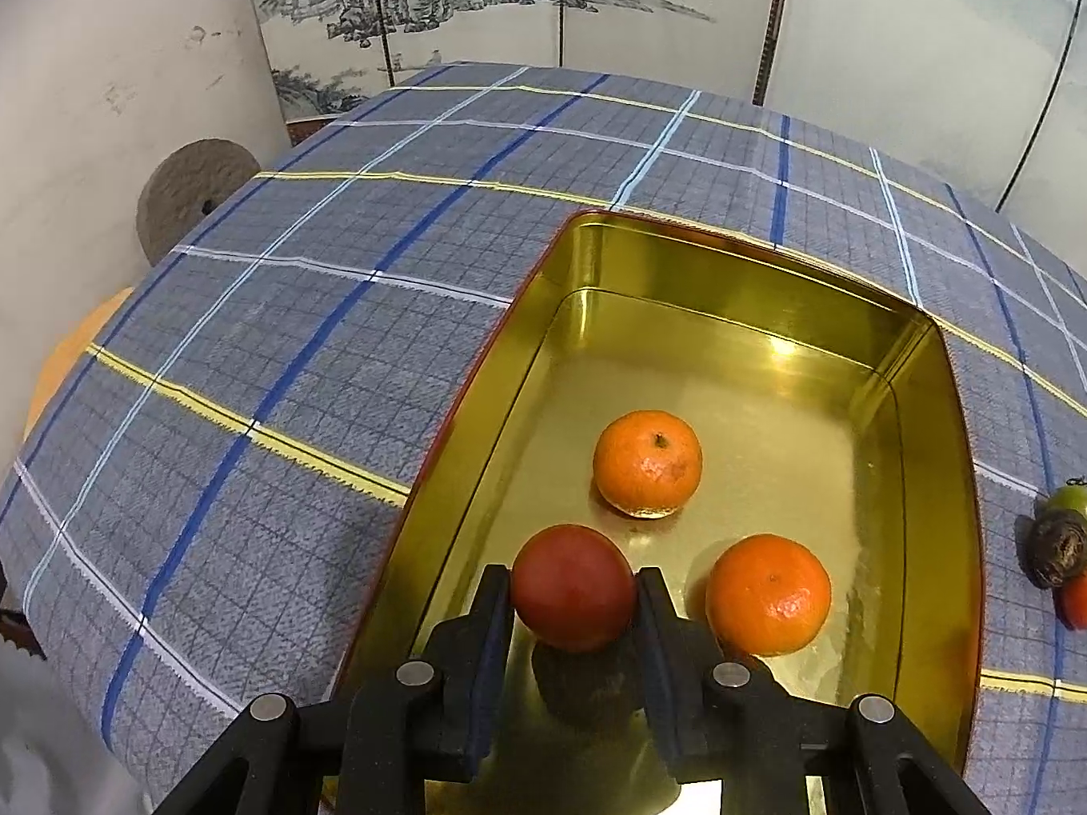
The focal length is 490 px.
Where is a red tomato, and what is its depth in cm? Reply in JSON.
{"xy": [573, 591], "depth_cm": 9.9}
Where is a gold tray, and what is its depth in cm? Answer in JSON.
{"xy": [813, 385], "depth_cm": 20.9}
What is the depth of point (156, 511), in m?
0.172
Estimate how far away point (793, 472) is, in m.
0.187
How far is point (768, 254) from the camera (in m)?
0.188
